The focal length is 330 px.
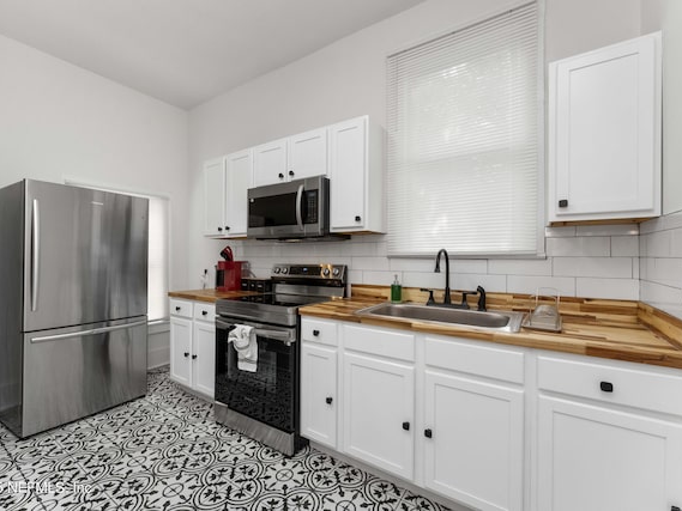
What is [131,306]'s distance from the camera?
291 centimetres

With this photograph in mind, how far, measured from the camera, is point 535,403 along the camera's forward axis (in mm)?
1398

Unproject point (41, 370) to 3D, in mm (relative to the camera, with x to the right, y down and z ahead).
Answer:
(-2144, 824, 2405)

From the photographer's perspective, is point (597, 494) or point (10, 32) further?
point (10, 32)

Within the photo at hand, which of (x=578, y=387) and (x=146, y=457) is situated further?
(x=146, y=457)

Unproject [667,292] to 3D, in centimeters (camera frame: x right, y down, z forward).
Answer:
(135, 15, 138)

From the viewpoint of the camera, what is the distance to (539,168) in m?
1.97

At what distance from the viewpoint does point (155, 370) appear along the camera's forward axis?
12.3 feet

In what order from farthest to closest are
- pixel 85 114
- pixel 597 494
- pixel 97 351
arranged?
pixel 85 114 → pixel 97 351 → pixel 597 494

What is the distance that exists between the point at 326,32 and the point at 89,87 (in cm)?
243

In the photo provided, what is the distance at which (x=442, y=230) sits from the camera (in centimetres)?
232

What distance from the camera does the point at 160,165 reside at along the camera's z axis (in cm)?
388

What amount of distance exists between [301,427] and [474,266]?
5.04ft

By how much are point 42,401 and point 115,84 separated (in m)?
3.03

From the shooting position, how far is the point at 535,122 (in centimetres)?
199

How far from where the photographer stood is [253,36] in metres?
2.76

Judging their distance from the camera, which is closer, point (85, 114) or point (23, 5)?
point (23, 5)

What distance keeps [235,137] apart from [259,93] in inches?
20.6

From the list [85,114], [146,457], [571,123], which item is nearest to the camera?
[571,123]

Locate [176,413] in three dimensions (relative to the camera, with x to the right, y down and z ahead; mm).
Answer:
(-1343, 1295, 2744)

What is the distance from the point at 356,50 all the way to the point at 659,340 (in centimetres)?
270

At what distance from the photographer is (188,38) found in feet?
9.14

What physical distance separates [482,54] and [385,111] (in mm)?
730
